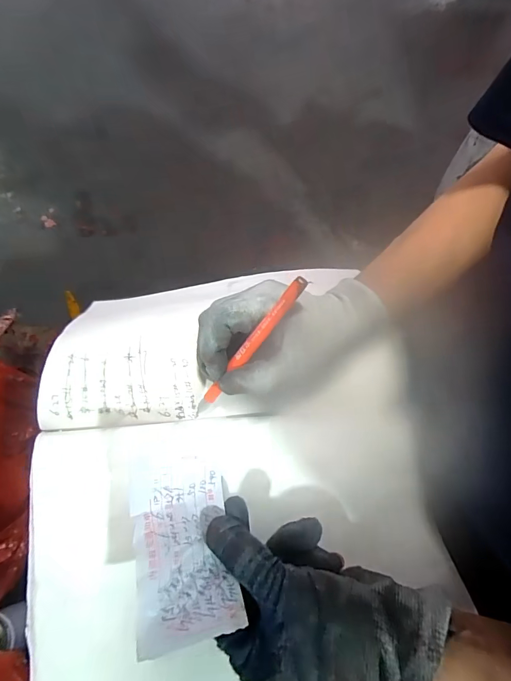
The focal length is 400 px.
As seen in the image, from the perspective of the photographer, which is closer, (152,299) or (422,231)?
(422,231)

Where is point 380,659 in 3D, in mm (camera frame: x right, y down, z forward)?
(64, 162, 203)

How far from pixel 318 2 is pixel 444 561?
4.543 ft

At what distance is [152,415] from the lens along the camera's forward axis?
31.6cm

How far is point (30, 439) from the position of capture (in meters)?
0.59

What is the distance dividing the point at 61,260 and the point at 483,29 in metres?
1.26

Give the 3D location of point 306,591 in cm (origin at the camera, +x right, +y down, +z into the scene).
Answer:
(2.8, 14.0, 22.2)

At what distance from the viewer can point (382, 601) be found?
0.22 meters

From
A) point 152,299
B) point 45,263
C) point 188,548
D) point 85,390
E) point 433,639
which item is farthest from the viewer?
point 45,263

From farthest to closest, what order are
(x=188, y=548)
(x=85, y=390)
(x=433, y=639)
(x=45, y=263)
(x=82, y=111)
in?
(x=82, y=111), (x=45, y=263), (x=85, y=390), (x=188, y=548), (x=433, y=639)

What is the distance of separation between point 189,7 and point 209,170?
611mm

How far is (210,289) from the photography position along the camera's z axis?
0.43m

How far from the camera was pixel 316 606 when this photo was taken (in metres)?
0.22

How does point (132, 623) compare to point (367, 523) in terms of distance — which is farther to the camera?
point (367, 523)

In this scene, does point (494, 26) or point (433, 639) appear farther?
point (494, 26)

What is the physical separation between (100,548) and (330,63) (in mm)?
1221

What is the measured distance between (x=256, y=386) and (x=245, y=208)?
707mm

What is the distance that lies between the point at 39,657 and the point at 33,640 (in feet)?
0.03

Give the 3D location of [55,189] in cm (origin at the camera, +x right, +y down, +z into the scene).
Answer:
(-46.8, -35.5, 93.5)

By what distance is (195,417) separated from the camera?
1.057 ft

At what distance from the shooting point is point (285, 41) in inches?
42.79

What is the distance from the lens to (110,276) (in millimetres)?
904

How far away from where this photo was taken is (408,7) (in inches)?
43.20
